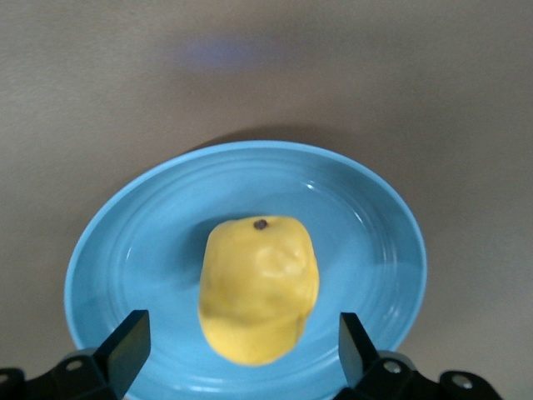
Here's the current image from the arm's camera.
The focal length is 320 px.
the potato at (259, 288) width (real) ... 2.2 in
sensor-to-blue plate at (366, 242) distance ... 7.6 in
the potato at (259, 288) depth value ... 5.6 in
